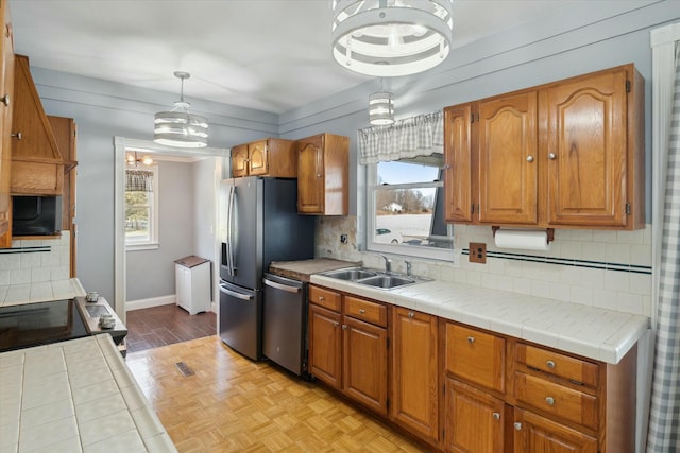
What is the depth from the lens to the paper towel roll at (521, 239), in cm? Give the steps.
Opposite edges: (494, 238), (549, 241)
True size across the line of sight ≈ 32.6 cm
Size in pixels = √((549 − 494)² + (241 − 238)²) = 55 px
Focal length ≈ 380 px
Distance from the camera = focal length × true size / size in pixels = 380 × 32.6 / 55 = 225.2 cm
